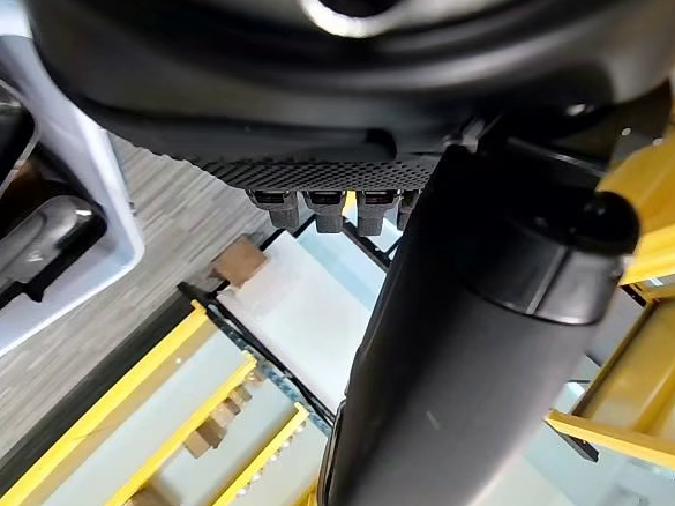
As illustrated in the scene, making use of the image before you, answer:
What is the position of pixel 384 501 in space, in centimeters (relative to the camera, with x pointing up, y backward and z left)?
(-5.4, -7.4, -1.0)

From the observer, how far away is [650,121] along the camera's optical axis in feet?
0.151

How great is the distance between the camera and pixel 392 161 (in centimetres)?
6.7

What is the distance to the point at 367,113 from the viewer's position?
53mm

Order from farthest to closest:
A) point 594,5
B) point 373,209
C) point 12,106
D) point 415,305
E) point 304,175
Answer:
point 12,106
point 373,209
point 304,175
point 415,305
point 594,5

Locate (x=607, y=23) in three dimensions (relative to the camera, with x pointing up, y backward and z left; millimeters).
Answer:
(26, -38, -31)

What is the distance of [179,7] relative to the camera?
0.144 feet

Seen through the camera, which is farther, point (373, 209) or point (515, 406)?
point (373, 209)

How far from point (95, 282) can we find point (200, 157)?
599mm

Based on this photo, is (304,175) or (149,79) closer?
(149,79)

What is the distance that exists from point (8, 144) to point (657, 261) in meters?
0.649

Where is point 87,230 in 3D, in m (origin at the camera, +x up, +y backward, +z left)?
(0.033, -0.542, 0.373)

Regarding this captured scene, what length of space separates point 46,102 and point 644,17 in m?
0.476

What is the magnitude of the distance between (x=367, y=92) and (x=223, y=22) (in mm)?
20

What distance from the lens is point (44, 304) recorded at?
0.532 m

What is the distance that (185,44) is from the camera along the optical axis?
0.047m

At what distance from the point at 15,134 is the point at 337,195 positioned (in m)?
0.445

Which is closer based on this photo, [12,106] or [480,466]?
[480,466]

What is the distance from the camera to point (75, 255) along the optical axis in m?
0.541

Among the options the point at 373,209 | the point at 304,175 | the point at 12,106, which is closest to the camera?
the point at 304,175

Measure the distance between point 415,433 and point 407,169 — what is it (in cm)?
5.3

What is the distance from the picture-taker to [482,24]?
4.1 centimetres

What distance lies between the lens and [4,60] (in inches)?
12.76
